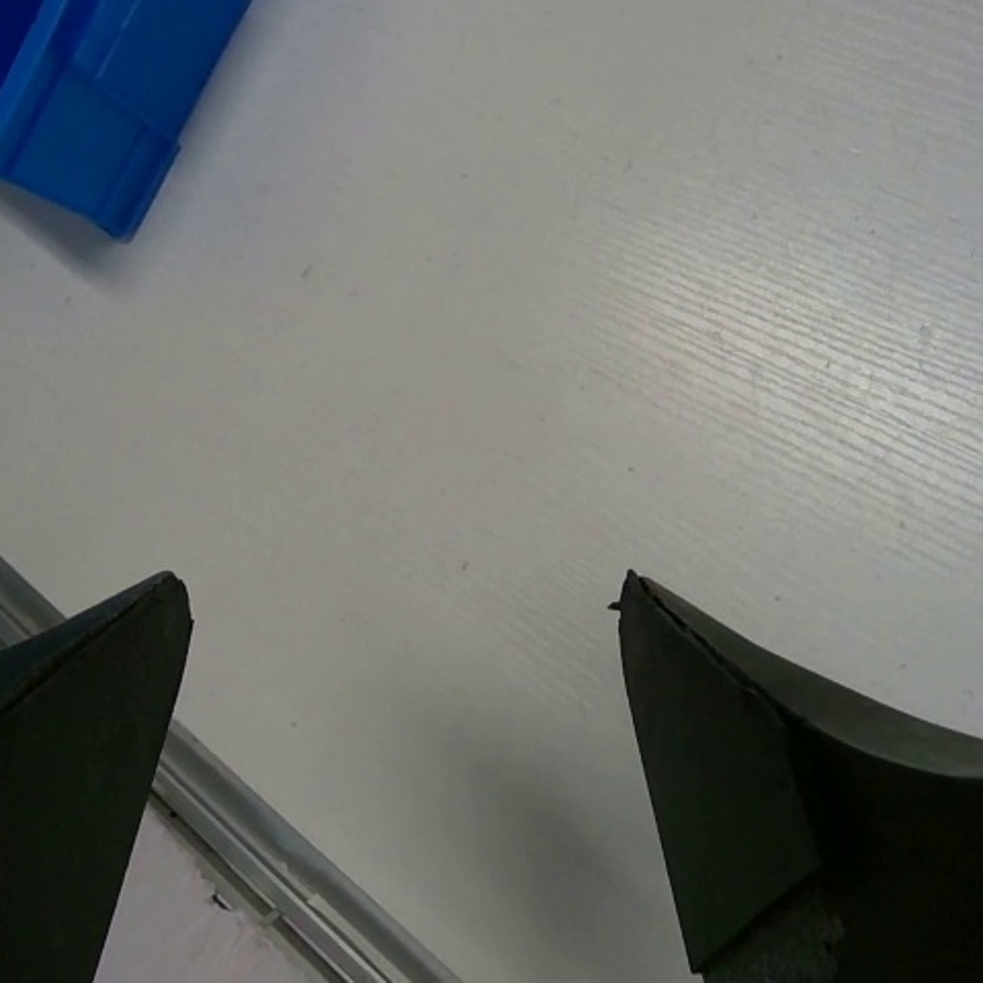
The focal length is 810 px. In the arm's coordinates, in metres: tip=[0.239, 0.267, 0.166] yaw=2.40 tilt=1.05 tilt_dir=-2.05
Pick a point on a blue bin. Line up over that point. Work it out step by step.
Blue bin: at (60, 97)
Spot straight below the gripper: (596, 590)
Error right in the image ≈ -0.195 m
Error up in the image ≈ 0.195 m
Image right, in the arm's axes = (cos(yaw), sin(yaw)) = (cos(2.40), sin(2.40)) = (-0.737, 0.675)
Image up, in the arm's axes = (-sin(yaw), cos(yaw)) = (-0.675, -0.737)
Move = error right · image right + error up · image up = -0.195 · (-0.737, 0.675) + 0.195 · (-0.675, -0.737) = (0.012, -0.275) m
New position = tip + move = (0.239, 0.267) + (0.012, -0.275) = (0.251, -0.008) m
Distance to move = √(0.012² + (-0.275)²) = 0.275 m
Already lined up (within 0.02 m)? 0.275 ≥ 0.02, so no
